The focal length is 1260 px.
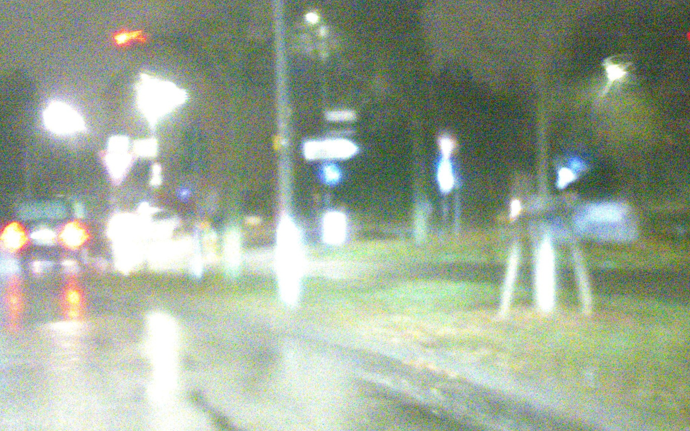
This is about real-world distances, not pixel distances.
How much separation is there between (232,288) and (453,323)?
27.4 feet

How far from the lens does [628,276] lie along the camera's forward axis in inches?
833

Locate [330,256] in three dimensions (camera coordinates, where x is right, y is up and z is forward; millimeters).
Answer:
(-375, -1064, 33417)

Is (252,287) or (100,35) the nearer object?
(252,287)

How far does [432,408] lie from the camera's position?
947cm

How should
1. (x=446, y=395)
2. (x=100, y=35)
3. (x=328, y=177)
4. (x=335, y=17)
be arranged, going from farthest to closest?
(x=328, y=177) > (x=100, y=35) > (x=335, y=17) > (x=446, y=395)

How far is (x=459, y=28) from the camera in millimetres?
15011

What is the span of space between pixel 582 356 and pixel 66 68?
1791 cm

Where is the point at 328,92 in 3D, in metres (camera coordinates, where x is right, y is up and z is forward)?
(-0.48, 3.51, 36.32)

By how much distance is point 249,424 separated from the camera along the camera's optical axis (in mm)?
8875

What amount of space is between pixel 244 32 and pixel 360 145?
53.0 ft

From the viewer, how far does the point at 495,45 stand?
14.5 m

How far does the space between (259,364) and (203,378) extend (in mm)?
992

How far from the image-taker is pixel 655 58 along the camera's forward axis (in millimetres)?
13652

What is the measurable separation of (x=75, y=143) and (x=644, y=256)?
1230 centimetres

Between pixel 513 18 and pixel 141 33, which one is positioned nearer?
pixel 513 18

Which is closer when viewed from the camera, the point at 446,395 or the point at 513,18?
the point at 446,395

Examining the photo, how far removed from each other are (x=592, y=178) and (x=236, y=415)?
204 feet

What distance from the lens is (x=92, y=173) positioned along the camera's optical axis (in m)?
27.4

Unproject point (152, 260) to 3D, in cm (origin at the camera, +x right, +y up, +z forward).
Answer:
(-421, -98, 2755)

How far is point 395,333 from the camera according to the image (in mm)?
13478

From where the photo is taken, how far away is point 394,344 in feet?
41.8

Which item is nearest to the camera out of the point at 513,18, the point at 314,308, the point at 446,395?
the point at 446,395
